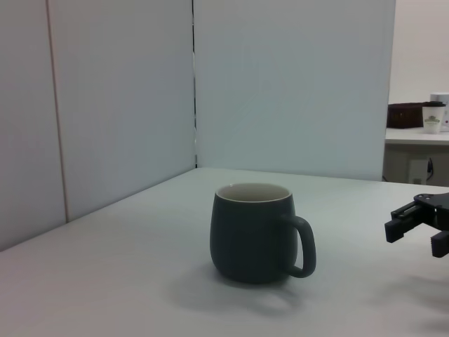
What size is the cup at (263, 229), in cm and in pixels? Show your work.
Actual size ~ 11.1 cm
Opposite edges: (263, 184), (263, 283)
Size in the image = 283 - 184 = 99 px
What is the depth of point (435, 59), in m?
2.150
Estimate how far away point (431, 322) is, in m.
0.368
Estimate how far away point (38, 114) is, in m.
0.558
